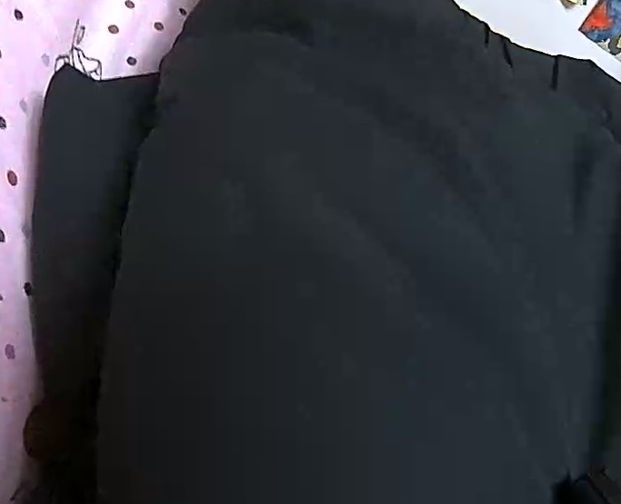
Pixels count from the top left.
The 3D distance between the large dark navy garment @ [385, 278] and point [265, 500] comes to 4.2cm.
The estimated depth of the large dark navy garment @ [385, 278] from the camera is 9.4cm.
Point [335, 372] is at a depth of 8.2cm.
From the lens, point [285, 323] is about 8.5cm away.
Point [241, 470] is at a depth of 7.4cm.
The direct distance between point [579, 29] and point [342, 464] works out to 77.3cm.
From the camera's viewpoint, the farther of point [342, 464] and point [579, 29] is point [579, 29].
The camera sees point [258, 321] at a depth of 8.5cm.
